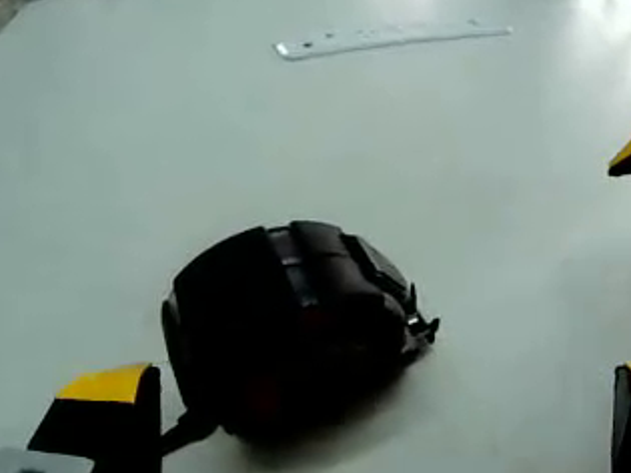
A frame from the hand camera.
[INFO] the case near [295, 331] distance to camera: 4.6 inches.
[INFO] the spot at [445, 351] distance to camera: 7.3 inches.
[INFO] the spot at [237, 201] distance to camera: 10.2 inches.
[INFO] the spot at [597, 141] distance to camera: 11.6 inches.
